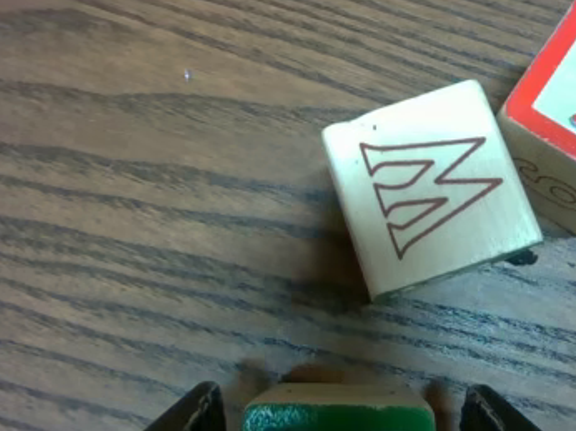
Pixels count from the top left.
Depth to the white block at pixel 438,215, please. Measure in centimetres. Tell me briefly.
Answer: The range from the camera to the white block at pixel 438,215 is 8.8 centimetres.
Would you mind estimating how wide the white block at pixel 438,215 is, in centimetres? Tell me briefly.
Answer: The estimated width of the white block at pixel 438,215 is 2.9 centimetres.
